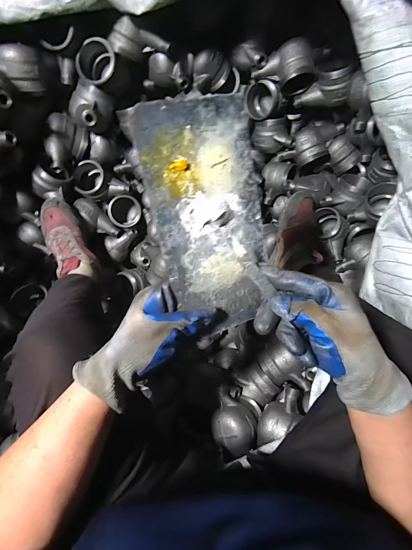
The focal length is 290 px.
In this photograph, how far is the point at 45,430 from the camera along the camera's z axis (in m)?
0.259

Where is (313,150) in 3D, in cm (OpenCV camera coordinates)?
(25.5, -29.5, 67.6)

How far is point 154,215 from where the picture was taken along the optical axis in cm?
27.4

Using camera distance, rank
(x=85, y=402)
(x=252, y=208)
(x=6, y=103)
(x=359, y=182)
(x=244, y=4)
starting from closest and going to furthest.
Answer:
(x=85, y=402)
(x=252, y=208)
(x=6, y=103)
(x=244, y=4)
(x=359, y=182)

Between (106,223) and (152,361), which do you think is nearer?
(152,361)

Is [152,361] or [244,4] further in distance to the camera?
[244,4]

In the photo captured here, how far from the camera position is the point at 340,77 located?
1.923 ft

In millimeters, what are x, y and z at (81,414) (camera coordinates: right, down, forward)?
(-113, 127, 259)

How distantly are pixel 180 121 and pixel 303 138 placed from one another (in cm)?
51.7

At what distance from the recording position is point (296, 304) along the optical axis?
0.274 meters

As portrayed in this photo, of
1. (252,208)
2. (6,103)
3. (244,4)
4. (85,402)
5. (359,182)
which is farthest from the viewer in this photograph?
(359,182)

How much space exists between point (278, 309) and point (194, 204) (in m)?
0.133

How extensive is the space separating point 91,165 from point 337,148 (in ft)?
1.954

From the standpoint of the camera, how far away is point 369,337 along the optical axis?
25.6 cm

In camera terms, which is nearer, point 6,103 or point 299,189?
point 6,103

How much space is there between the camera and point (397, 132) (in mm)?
425

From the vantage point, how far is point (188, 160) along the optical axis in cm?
27.6

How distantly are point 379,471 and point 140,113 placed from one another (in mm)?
406

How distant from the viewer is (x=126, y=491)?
0.316 metres

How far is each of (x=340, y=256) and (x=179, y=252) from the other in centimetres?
53.0

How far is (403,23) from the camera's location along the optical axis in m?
0.367

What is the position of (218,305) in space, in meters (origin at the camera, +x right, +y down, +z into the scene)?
(0.013, 0.034, 0.317)

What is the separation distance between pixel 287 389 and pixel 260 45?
2.309ft
